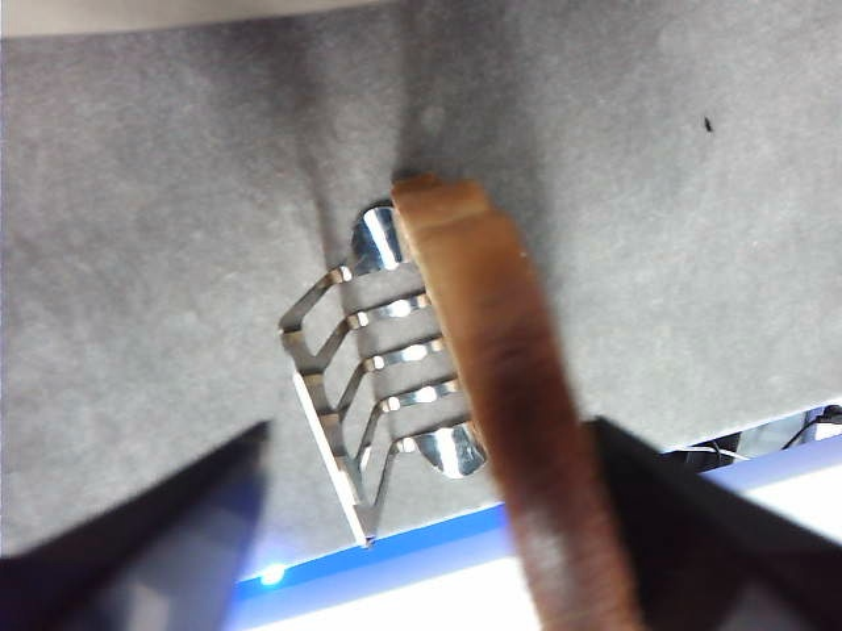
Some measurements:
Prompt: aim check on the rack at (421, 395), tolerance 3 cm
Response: no

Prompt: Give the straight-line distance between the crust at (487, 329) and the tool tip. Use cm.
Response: 4.3

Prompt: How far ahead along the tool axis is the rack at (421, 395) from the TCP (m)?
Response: 0.103

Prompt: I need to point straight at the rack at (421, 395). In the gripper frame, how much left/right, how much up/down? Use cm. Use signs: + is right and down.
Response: [-0.4, 4.4]

